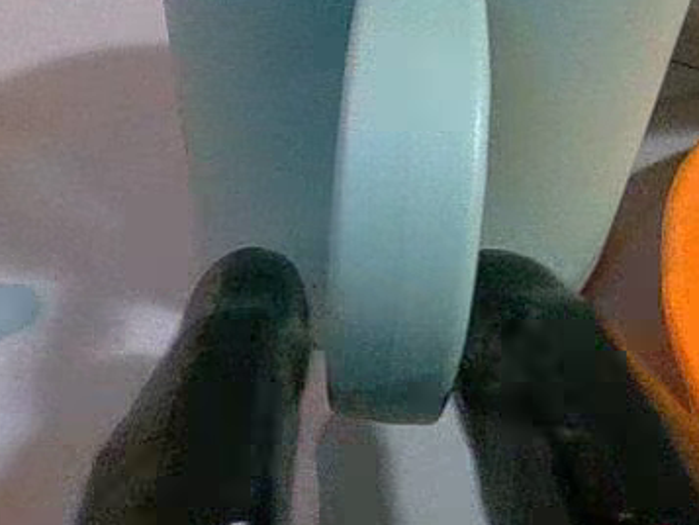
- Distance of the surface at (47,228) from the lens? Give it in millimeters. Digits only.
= 145
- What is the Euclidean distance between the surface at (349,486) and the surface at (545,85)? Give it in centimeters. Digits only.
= 5.9
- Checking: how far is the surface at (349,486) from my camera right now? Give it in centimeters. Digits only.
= 10.9
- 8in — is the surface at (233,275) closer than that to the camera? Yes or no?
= Yes.
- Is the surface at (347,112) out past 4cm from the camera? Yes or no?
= Yes.
